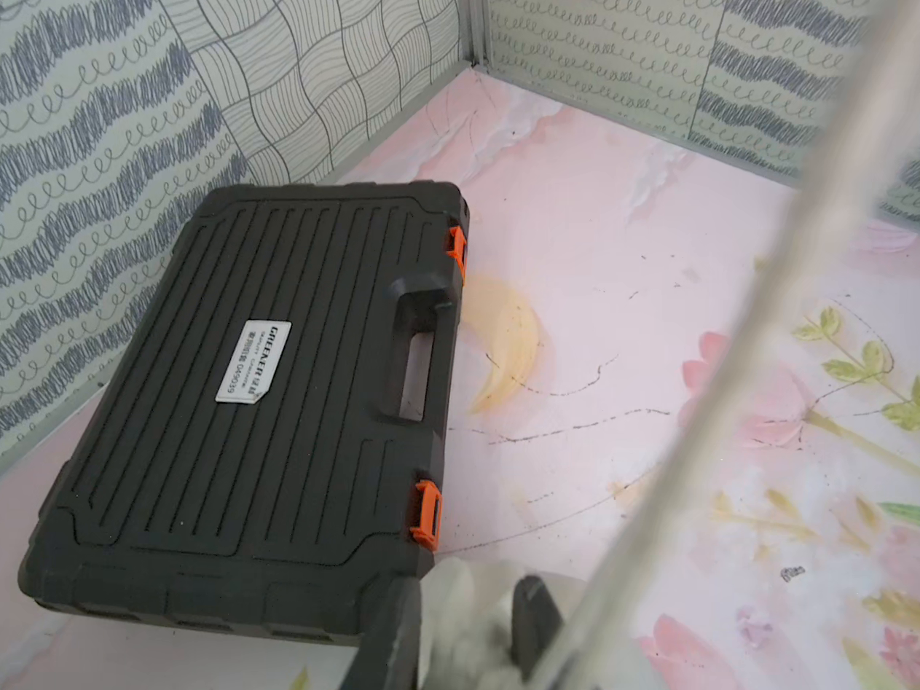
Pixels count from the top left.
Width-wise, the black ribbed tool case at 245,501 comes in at 269 mm.
